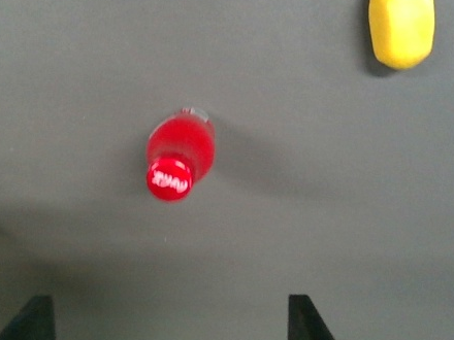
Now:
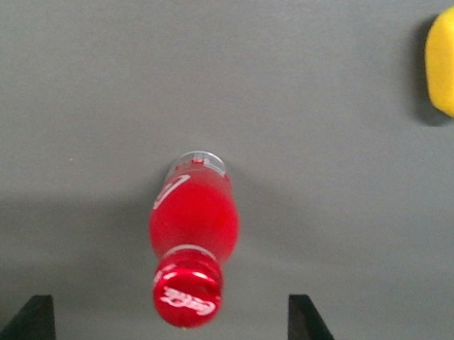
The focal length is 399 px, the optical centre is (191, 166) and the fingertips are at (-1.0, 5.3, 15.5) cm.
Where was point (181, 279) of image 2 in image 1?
[165, 167]
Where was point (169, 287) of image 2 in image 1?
[157, 171]
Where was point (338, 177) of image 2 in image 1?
[304, 124]
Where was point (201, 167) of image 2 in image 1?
[187, 114]
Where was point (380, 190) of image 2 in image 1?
[339, 133]
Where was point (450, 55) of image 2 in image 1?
[383, 16]
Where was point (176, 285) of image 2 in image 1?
[161, 169]
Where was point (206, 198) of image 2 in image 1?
[188, 127]
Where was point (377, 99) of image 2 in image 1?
[332, 57]
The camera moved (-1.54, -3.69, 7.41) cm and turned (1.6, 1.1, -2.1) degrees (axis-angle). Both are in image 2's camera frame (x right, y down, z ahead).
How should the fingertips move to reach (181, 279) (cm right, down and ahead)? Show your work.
In image 1: (165, 167)
Lens distortion: small
With the camera's turn undone = (165, 167) rotated by (-1.6, -1.1, 2.1) degrees = (157, 177)
Disparity in y = 177 − 279 = -102 px
Pixels from centre = 177 − 166 = 11 px
Depth = (focal length × move down − pixels from centre × move ahead) ÷ disparity = (399 × (-3.69) − 11 × 7.41) ÷ (-102) = (-1472.31 − 81.51) ÷ (-102) = -1553.82 ÷ (-102) = 15.2 cm
Right of the camera = (x − centre x) × depth ÷ focal length = (181 − 191) × 15.2 ÷ 399 = -0.4 cm
Down from the camera = (y − centre y) × depth ÷ focal length = (279 − 166) × 15.2 ÷ 399 = 4.3 cm
From the fingertips = (right, down, depth) − fingertips = (-0.4, 4.3, 15.2) − (-1.0, 5.3, 15.5) = (0.6, -1.0, -0.3) cm
Between the fingers? yes
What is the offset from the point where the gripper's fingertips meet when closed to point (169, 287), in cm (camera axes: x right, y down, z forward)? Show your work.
In image 1: (157, 171)
Lens distortion: small
With the camera's turn undone = (157, 171) rotated by (-1.6, -1.1, 2.1) degrees = (149, 181)
Disparity in y = 181 − 287 = -106 px
Pixels from centre = 181 − 166 = 15 px
Depth = (focal length × move down − pixels from centre × move ahead) ÷ disparity = (399 × (-3.69) − 15 × 7.41) ÷ (-106) = (-1472.31 − 111.15) ÷ (-106) = -1583.46 ÷ (-106) = 14.9 cm
Right of the camera = (x − centre x) × depth ÷ focal length = (169 − 191) × 14.9 ÷ 399 = -0.8 cm
Down from the camera = (y − centre y) × depth ÷ focal length = (287 − 166) × 14.9 ÷ 399 = 4.5 cm
From the fingertips = (right, down, depth) − fingertips = (-0.8, 4.5, 14.9) − (-1.0, 5.3, 15.5) = (0.2, -0.8, -0.6) cm
Between the fingers? yes
